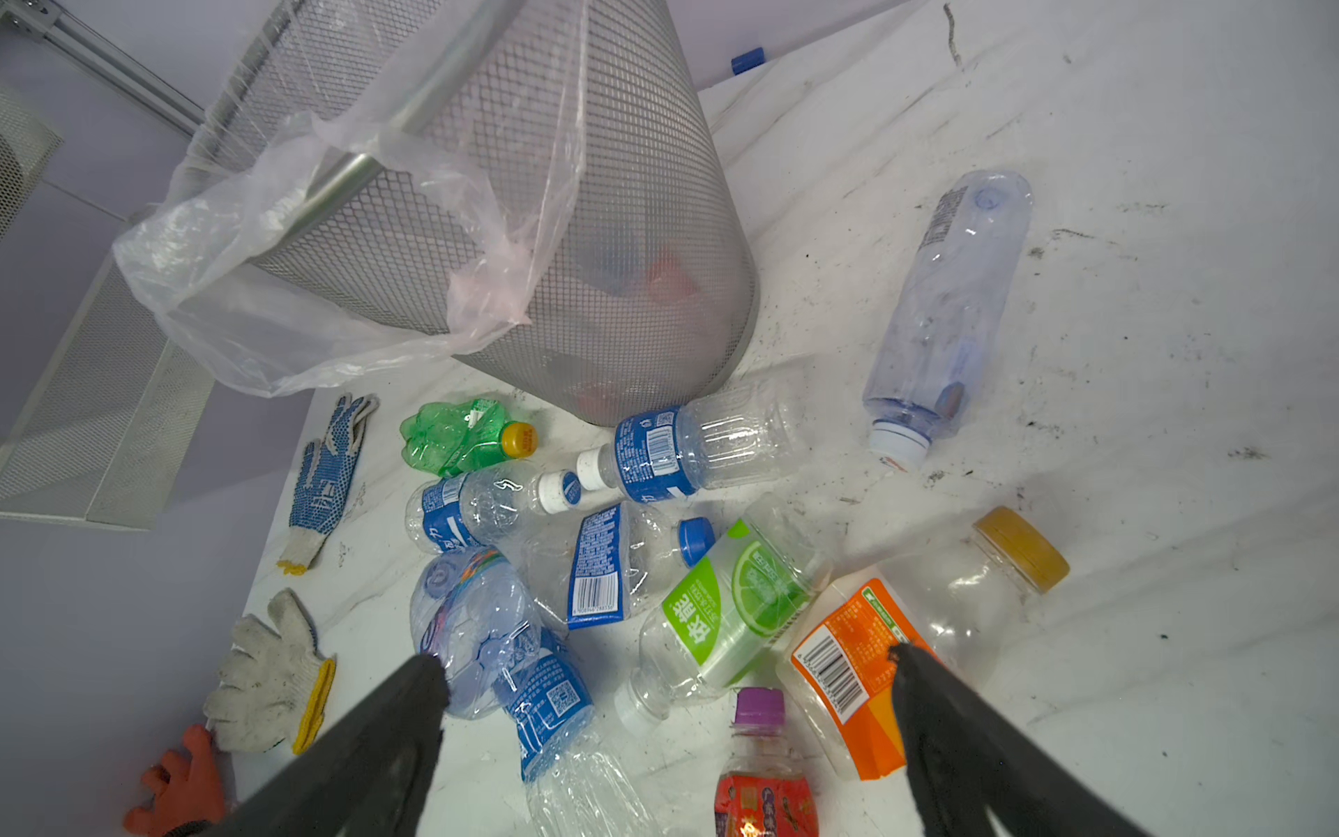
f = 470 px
Identify whichever of the white glove near (267, 702) and the blue-dotted glove near (328, 455) lies farther from the camera. Return JSON. -> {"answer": "blue-dotted glove"}
Can u tell how long the blue-labelled bottle near (923, 385) is
Report lengths in centimeters. Return JSON. -> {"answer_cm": 18.4}
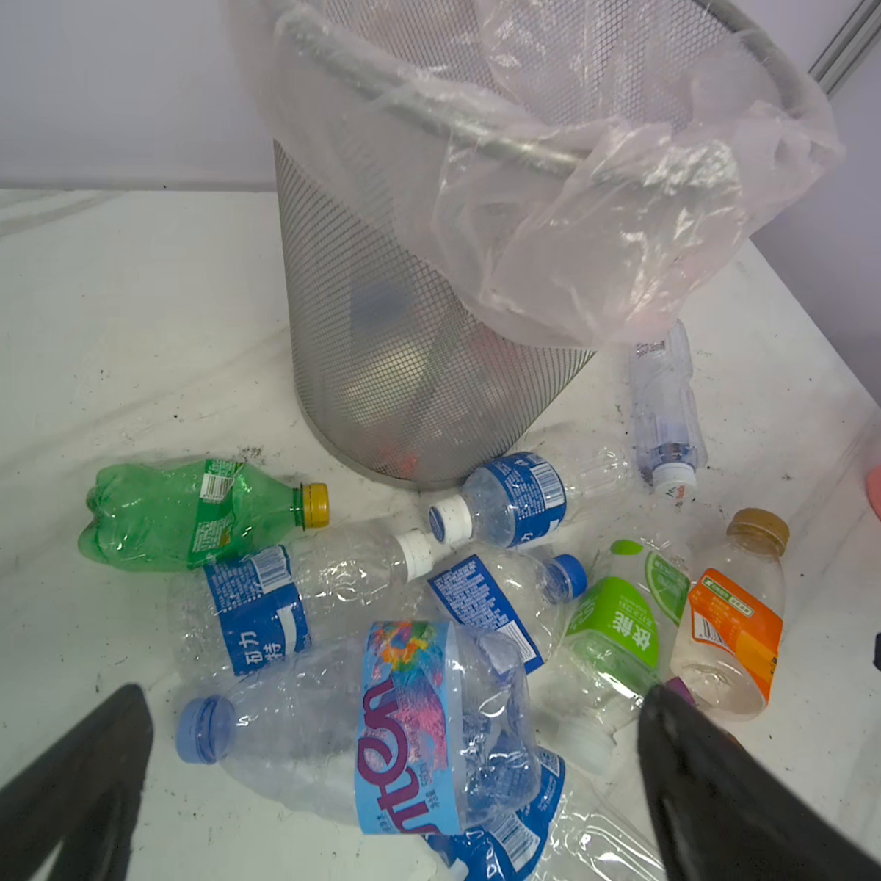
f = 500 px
Can u tell how long the bottle near (376, 732) is
Report lengths in centimeters. Return JSON. -> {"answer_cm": 19.2}
